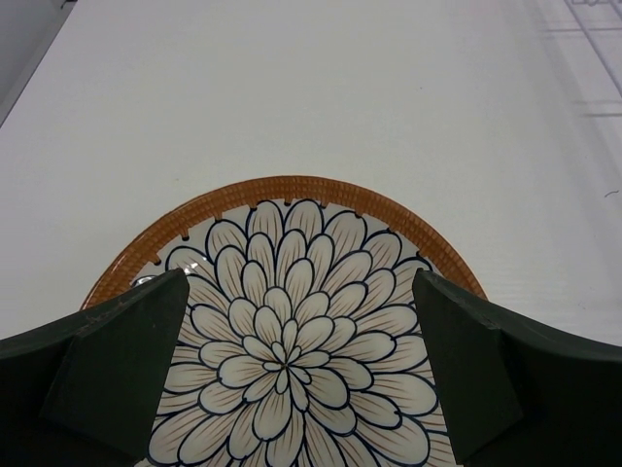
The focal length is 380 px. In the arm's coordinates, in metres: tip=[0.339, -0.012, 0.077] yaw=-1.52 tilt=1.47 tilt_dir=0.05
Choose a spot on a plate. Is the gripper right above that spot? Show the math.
Plate: pixel (301, 369)
Spot straight below the gripper: (305, 337)
Error right in the image ~ -0.002 m
Error up in the image ~ -0.016 m
Image right, in the arm's axes = (cos(yaw), sin(yaw)) = (cos(-1.52), sin(-1.52)) = (0.051, -0.999)
Image up, in the arm's axes = (-sin(yaw), cos(yaw)) = (0.999, 0.051)
Move = error right * image right + error up * image up = -0.002 * (0.051, -0.999) + (-0.016) * (0.999, 0.051) = (-0.016, 0.001) m
Goal = tip + move = (0.339, -0.012) + (-0.016, 0.001) = (0.323, -0.011) m
Distance to move = sqrt((-0.016)**2 + 0.001**2) = 0.016 m
Lined up (within 0.02 m)? 0.016 < 0.02, so yes
